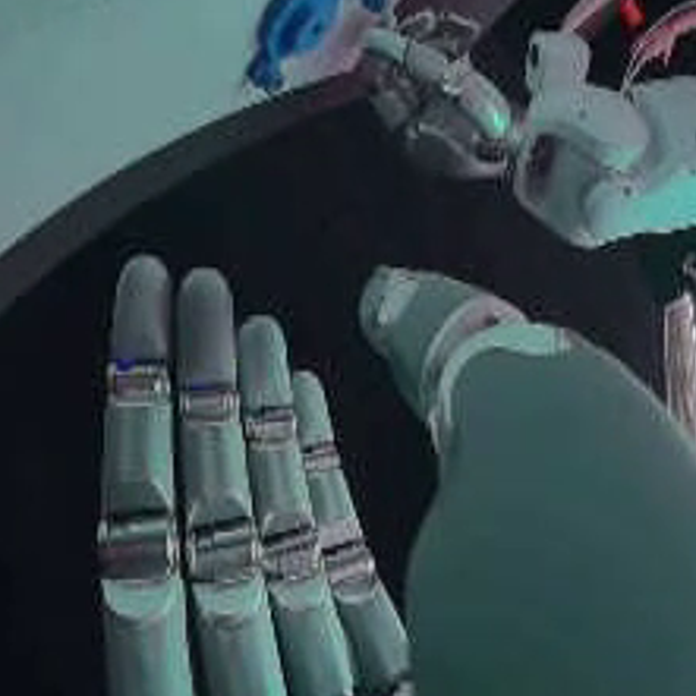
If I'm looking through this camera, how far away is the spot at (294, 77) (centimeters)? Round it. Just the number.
34
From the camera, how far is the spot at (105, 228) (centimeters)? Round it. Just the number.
29
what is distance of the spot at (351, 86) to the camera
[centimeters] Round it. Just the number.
47
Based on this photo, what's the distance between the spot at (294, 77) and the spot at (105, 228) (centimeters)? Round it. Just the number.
18
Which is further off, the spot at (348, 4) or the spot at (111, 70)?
spot at (348, 4)
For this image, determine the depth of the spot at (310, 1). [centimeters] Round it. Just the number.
25
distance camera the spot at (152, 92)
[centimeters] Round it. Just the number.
22
